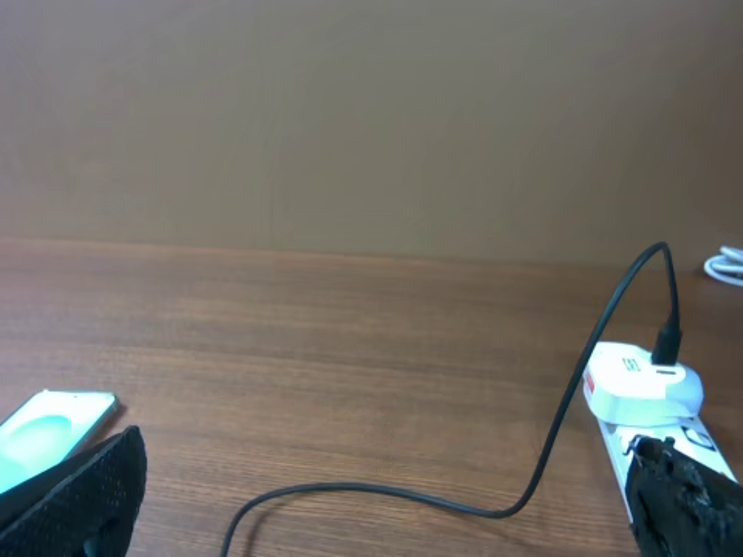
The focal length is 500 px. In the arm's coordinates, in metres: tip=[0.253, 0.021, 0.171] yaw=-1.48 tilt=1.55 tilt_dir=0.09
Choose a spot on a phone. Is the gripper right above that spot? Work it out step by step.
Phone: pixel (44, 432)
Where the gripper would land: below the image
Offset right in the image ~ -0.238 m
Offset up in the image ~ 0.190 m
Image right, in the arm's axes = (cos(yaw), sin(yaw)) = (cos(-1.48), sin(-1.48)) = (0.091, -0.996)
Image up, in the arm's axes = (-sin(yaw), cos(yaw)) = (0.996, 0.091)
Move = offset right * image right + offset up * image up = -0.238 * (0.091, -0.996) + 0.190 * (0.996, 0.091) = (0.168, 0.254) m
Target = tip + move = (0.253, 0.021) + (0.168, 0.254) = (0.421, 0.275) m
Distance to move = sqrt(0.168**2 + 0.254**2) = 0.305 m
Lined up (within 0.02 m)? 0.305 >= 0.02, so no
